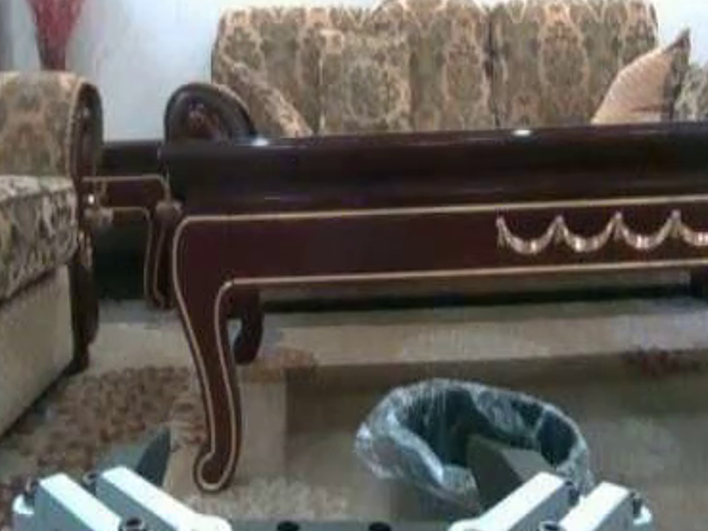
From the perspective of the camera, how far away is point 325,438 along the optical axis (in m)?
1.40

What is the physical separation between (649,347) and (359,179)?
1199 mm

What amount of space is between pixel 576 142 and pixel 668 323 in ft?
4.08

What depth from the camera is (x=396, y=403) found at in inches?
30.30

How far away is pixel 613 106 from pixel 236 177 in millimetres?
1969

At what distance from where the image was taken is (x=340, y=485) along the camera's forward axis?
1219 mm

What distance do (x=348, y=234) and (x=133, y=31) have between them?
7.486 ft

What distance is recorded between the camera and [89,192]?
6.163 feet

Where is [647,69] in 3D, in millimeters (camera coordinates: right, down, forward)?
(1167, -593, 2617)

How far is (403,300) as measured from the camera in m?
2.33

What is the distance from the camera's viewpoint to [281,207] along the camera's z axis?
114.1 centimetres

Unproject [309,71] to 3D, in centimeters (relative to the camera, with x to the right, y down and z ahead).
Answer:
(-20.4, -65.3, 277.2)

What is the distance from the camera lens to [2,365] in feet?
4.13

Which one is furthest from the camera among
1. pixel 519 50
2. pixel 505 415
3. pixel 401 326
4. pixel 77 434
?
pixel 519 50

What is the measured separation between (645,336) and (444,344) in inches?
24.37

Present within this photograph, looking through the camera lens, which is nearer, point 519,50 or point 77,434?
point 77,434

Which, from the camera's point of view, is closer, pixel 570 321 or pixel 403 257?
pixel 403 257

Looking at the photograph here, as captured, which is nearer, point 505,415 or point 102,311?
point 505,415

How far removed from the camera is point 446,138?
3.728 feet

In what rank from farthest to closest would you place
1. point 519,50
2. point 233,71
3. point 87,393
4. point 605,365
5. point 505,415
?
point 519,50 > point 233,71 > point 605,365 > point 87,393 > point 505,415

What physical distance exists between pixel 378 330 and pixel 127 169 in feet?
3.36

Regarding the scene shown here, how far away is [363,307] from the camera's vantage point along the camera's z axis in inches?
91.05

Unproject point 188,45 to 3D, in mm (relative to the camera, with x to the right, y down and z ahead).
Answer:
(-827, -827, 3018)
